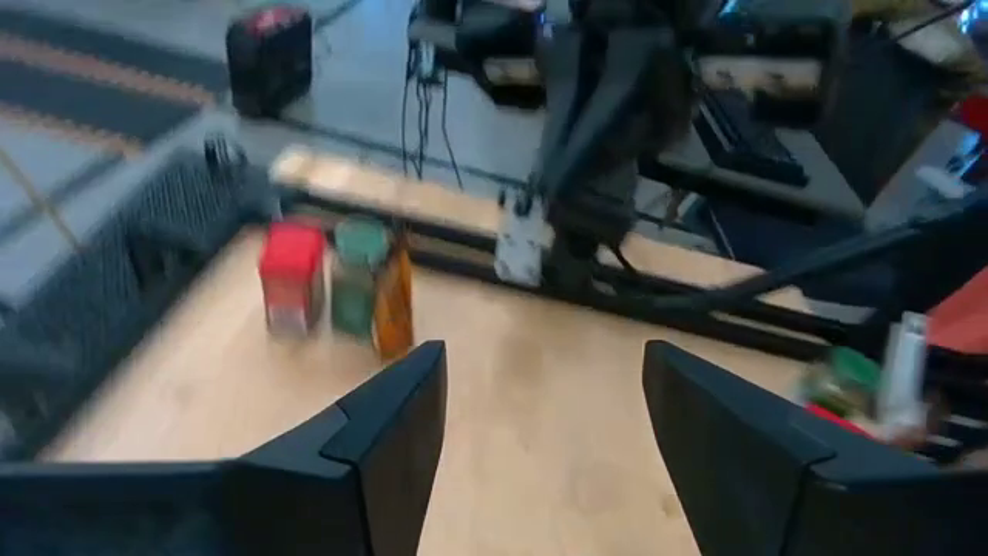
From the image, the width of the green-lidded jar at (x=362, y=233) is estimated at 1.5 inches.
